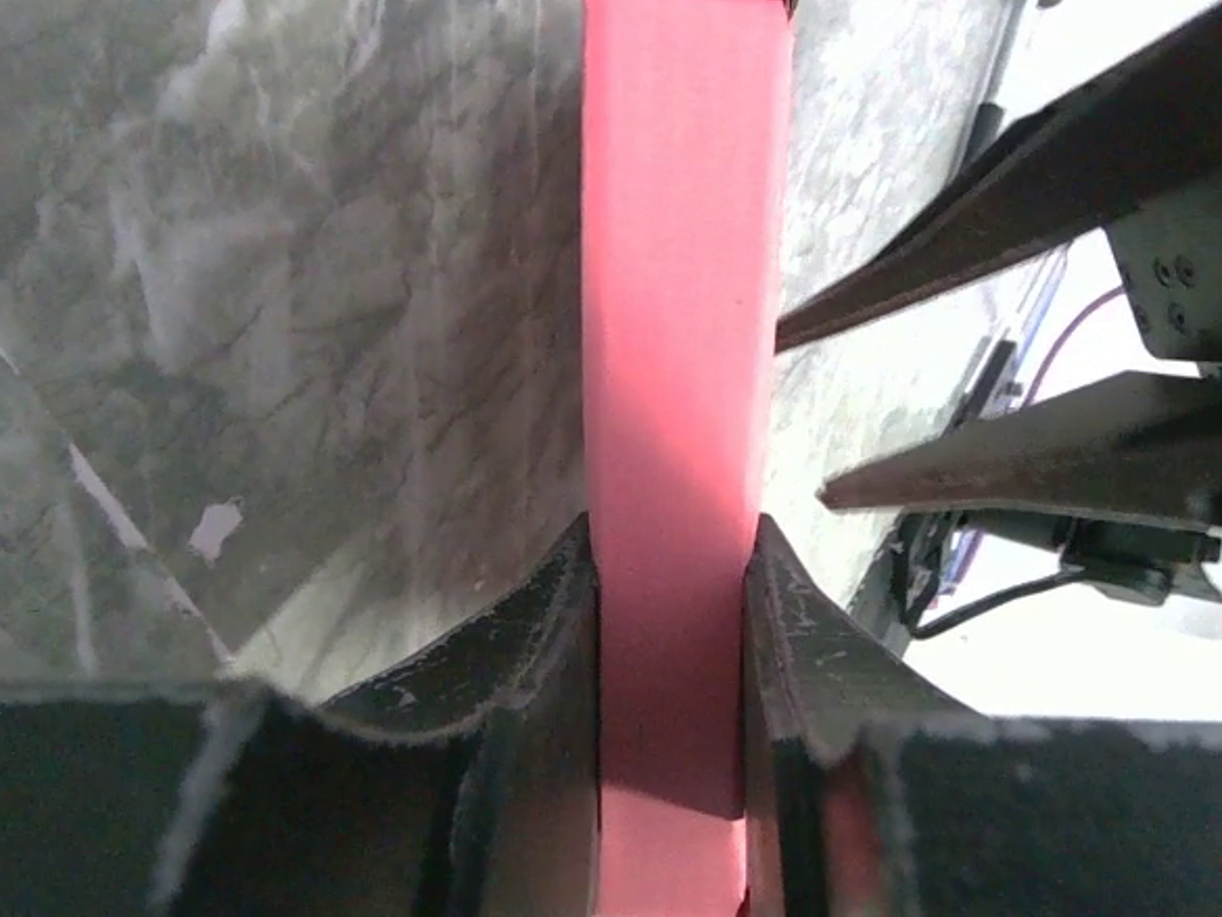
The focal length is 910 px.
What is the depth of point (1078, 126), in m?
0.14
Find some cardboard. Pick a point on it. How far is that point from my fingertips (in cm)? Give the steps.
Where the fingertips would meet: pixel (681, 527), depth ~ 14.9 cm
Cardboard: pixel (686, 30), depth ~ 10.1 cm
Forward = object depth - fingertip depth = 10.1 - 14.9 = -4.8 cm
Right of the fingertips ~ 0.2 cm
Down from the fingertips ~ -6.2 cm
Total distance = sqrt(forward**2 + right**2 + down**2) = sqrt((-4.8)**2 + 0.2**2 + (-6.2)**2) = 7.8 cm
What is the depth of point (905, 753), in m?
0.03
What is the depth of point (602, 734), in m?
0.07
